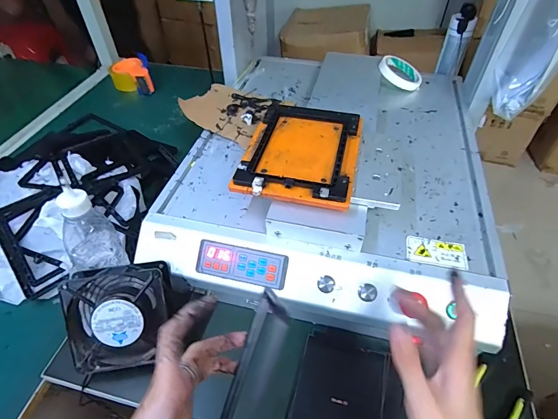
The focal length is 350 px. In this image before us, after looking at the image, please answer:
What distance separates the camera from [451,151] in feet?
1.875

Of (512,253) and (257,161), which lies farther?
(512,253)

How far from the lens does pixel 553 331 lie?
1284 mm

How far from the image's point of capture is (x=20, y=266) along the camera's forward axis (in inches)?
21.24

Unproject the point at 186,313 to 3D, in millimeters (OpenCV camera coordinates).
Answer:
(-71, 79, 267)

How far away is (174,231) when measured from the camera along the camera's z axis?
18.20 inches

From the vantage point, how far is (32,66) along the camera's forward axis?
1290mm

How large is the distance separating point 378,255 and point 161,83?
0.834m

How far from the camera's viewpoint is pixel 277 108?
560 mm

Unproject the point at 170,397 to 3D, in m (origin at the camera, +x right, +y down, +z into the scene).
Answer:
(-0.071, 0.124, 0.229)

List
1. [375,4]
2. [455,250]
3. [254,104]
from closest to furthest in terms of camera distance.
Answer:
[455,250], [254,104], [375,4]

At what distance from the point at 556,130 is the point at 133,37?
211.3cm

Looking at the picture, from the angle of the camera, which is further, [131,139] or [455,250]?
[131,139]

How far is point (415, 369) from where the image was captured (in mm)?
247

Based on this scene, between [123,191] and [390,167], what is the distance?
459mm

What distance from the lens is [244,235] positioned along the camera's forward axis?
454 mm

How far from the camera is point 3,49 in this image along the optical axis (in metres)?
1.199

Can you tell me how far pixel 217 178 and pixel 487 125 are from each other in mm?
1749

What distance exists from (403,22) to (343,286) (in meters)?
2.081

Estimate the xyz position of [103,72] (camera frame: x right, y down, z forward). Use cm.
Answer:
(-52.7, -41.1, 104.4)

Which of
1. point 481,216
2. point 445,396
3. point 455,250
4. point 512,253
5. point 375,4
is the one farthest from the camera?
point 375,4

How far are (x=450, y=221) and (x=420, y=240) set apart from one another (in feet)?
0.187

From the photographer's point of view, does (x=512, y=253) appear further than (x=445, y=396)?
Yes
